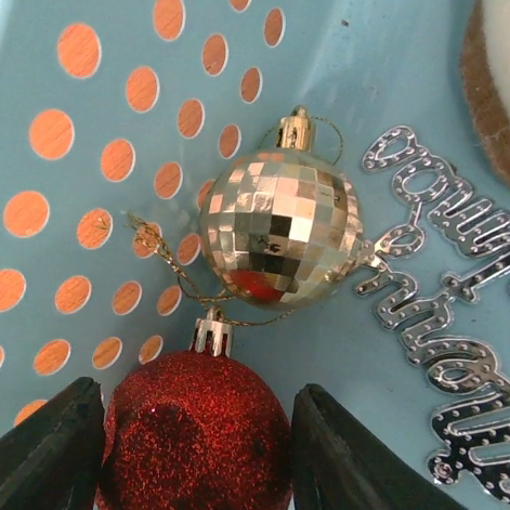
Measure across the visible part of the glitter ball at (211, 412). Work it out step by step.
Real span ≈ 3.9 cm
Edge pixels: (107, 412), (284, 412)
Apparent span = 284 − 107 = 177 px
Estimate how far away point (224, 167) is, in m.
0.11
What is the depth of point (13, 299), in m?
0.08
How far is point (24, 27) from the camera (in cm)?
6.5
